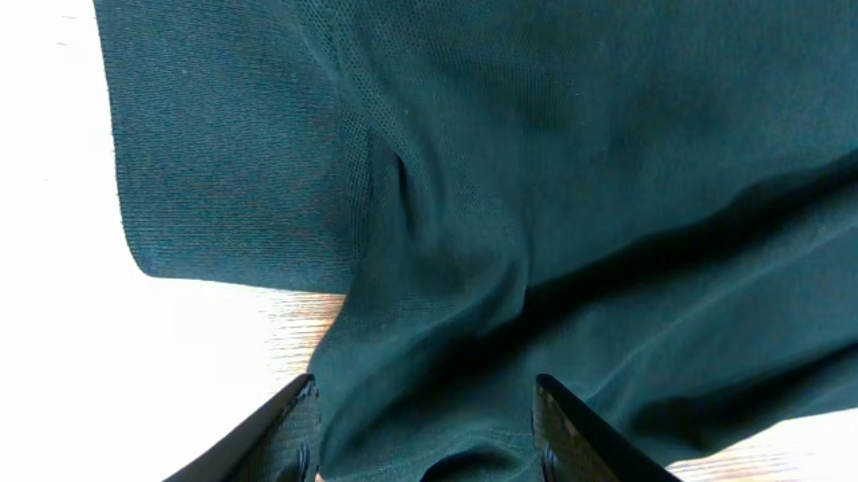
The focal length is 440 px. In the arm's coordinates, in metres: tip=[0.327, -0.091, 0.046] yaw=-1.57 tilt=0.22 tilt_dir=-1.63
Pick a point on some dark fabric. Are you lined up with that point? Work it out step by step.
Dark fabric: at (546, 172)
Going straight down, the gripper lands at: (393, 279)
Offset right in the image ≈ 0.053 m
Offset up in the image ≈ 0.029 m
Image right, in the arm's axes = (cos(yaw), sin(yaw)) = (cos(-1.57), sin(-1.57)) = (0.001, -1.000)
Image up, in the arm's axes = (-sin(yaw), cos(yaw)) = (1.000, 0.001)
Move = offset right * image right + offset up * image up = 0.053 * (0.001, -1.000) + 0.029 * (1.000, 0.001) = (0.029, -0.053) m
New position = tip + move = (0.327, -0.091) + (0.029, -0.053) = (0.356, -0.144) m
Length of the move = sqrt(0.029^2 + (-0.053)^2) = 0.060 m
Lined up (within 0.02 m)? 0.060 >= 0.02, so no
